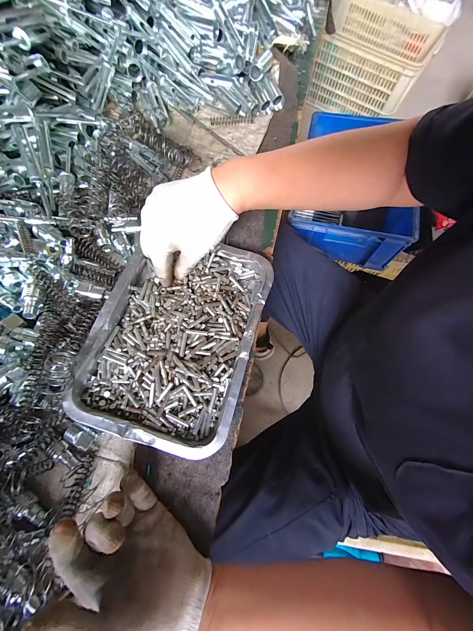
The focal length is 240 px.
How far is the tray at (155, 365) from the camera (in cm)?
29.4
